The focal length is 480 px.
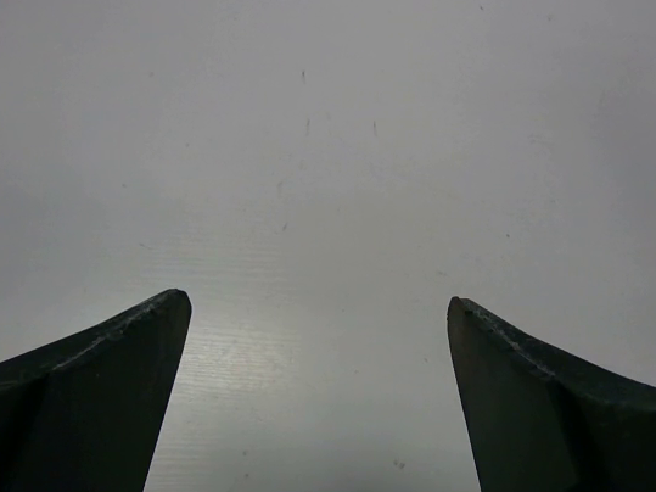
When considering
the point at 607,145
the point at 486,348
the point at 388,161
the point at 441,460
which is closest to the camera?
the point at 486,348

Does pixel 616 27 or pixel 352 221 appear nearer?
pixel 352 221

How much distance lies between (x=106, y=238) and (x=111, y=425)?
12.55 inches

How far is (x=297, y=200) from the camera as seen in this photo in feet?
1.380

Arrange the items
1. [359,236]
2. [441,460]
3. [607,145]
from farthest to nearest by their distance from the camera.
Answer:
[607,145] > [359,236] > [441,460]

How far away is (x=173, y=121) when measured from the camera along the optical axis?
0.429 meters

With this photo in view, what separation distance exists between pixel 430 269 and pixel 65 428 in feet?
1.178

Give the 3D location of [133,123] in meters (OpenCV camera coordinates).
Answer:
(-0.171, -0.108, 0.423)

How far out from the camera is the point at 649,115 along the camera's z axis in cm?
50.6

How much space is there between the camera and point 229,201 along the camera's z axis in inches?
16.21

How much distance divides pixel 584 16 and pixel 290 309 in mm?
475

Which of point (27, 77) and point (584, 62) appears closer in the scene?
point (27, 77)

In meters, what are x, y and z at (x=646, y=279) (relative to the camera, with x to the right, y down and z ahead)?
(0.301, 0.032, 0.443)

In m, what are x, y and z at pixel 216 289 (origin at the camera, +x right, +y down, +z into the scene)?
(-0.090, 0.035, 0.387)

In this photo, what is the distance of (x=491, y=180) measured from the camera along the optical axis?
45.3 cm

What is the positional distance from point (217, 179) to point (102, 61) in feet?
0.517

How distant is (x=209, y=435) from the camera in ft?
1.157

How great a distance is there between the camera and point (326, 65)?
0.470 m

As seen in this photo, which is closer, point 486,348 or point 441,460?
point 486,348

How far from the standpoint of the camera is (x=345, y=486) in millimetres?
353

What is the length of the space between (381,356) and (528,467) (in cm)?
30.6

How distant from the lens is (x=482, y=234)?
17.10 inches

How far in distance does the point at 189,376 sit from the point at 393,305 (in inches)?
6.81
